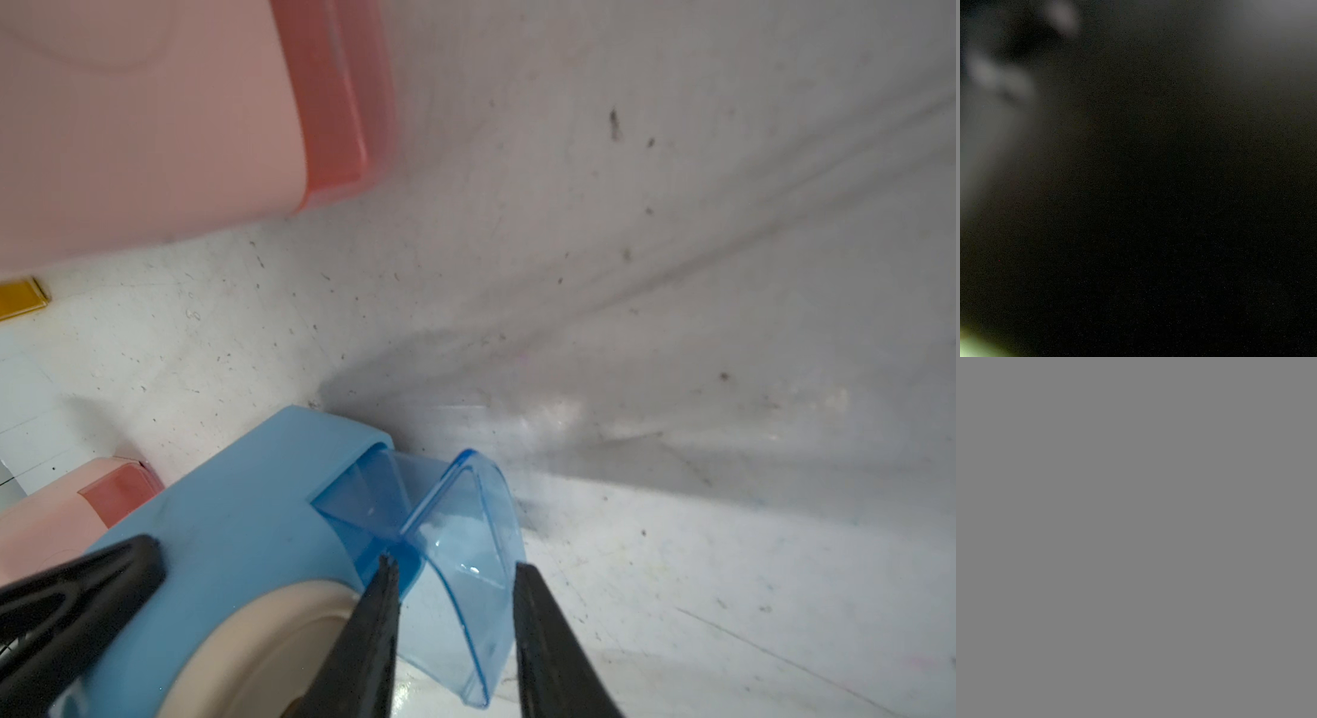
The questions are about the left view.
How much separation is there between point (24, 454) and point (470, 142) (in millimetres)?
543

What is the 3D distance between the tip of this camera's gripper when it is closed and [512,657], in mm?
92

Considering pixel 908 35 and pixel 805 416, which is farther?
pixel 805 416

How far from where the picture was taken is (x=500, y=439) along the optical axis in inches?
4.65

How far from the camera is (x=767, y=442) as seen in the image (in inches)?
3.48

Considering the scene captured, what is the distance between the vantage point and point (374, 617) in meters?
0.08

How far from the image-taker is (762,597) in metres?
0.10

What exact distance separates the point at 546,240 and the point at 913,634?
0.11 m

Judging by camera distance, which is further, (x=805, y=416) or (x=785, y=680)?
(x=785, y=680)

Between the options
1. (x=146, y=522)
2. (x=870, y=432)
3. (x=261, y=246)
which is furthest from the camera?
(x=261, y=246)

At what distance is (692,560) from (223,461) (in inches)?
5.29

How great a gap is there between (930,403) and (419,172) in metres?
0.10

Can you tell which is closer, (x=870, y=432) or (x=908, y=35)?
(x=908, y=35)

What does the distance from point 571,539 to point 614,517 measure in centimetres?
1.7

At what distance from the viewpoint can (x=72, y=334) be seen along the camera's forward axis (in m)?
0.21

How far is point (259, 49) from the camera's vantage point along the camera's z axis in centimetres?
5.6

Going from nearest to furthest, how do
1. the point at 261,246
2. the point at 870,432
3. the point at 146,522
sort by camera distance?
the point at 870,432 → the point at 146,522 → the point at 261,246

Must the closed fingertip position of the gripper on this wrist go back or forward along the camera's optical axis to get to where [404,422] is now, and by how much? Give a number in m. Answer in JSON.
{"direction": "forward", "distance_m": 0.036}

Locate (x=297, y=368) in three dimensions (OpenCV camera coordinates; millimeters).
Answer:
(-65, 3, 141)

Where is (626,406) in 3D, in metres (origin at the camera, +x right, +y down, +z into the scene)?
(0.035, 0.010, 0.098)

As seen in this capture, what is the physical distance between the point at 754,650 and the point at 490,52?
5.93 inches

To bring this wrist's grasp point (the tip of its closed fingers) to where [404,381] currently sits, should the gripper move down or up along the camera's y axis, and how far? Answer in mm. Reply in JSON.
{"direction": "up", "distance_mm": 44}

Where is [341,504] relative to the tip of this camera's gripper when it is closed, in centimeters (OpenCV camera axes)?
(-3.1, -1.6, 0.7)

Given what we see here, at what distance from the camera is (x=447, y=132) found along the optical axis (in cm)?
8.6

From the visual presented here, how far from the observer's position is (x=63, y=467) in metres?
0.33

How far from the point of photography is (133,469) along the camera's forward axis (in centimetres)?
24.3

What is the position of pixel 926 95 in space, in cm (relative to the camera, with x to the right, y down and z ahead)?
(6.2, -3.4, 5.9)
